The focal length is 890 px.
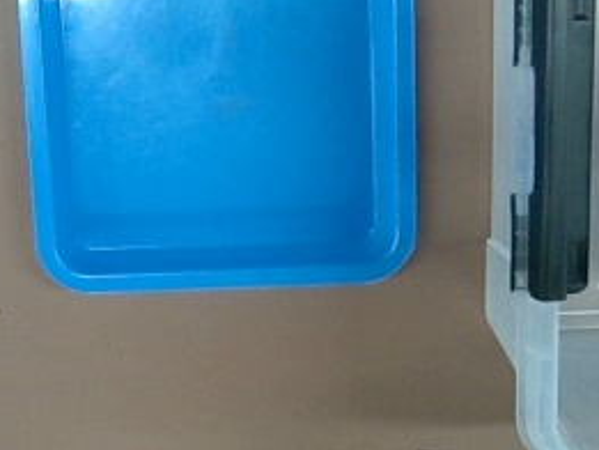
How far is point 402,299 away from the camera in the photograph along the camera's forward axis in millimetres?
670

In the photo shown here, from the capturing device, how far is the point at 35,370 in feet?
2.16

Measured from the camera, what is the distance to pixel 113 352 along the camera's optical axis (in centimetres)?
66.0

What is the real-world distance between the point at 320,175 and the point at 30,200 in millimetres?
210

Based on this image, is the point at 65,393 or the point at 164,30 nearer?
the point at 164,30

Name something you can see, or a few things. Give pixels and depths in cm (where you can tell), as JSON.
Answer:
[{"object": "box", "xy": [568, 386]}, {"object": "blue tray", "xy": [212, 42], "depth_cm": 61.8}]

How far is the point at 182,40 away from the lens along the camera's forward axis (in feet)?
2.02

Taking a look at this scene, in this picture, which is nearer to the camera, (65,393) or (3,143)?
(3,143)

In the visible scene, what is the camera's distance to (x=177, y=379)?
66.9cm

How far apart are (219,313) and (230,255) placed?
0.156ft

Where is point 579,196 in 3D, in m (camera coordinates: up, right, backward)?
(0.016, 0.145, -0.483)

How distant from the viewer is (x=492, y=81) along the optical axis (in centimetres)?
64.1

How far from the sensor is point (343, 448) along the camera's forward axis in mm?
691

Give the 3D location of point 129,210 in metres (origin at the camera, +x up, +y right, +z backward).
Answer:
(0.011, -0.124, -0.638)

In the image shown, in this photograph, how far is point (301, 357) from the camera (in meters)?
0.67

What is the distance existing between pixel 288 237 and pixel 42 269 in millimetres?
182

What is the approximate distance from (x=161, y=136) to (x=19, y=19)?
13.0 cm
